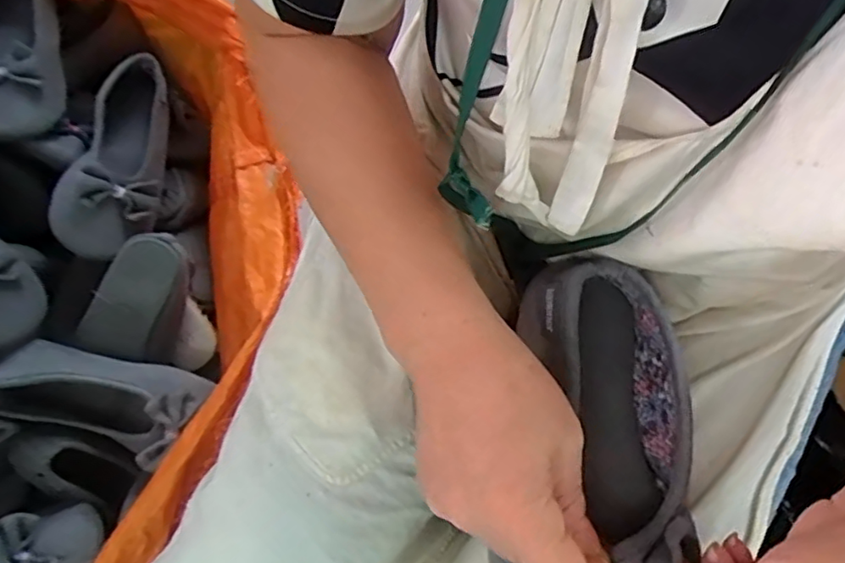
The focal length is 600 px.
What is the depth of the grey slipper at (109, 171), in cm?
63.7
